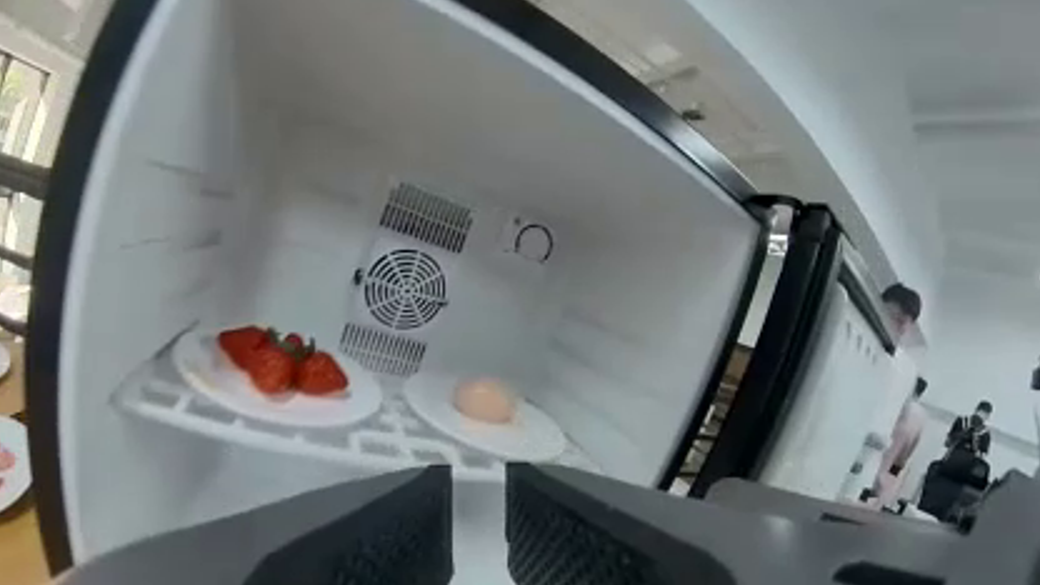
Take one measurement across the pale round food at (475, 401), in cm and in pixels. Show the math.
Real size ≈ 5.6 cm
Endpoints: (453, 401), (516, 401)
Size in the image = 516 - 453 = 63 px
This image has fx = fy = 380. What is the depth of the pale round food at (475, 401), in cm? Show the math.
Distance from the camera = focal length × real size / size in the image = 380 × 5.6 / 63 = 33.8 cm
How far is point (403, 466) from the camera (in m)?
0.22
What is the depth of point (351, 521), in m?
0.07
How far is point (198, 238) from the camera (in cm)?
22.6
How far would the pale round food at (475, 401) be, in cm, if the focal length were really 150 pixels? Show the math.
Distance from the camera = focal length × real size / size in the image = 150 × 5.6 / 63 = 13.3 cm
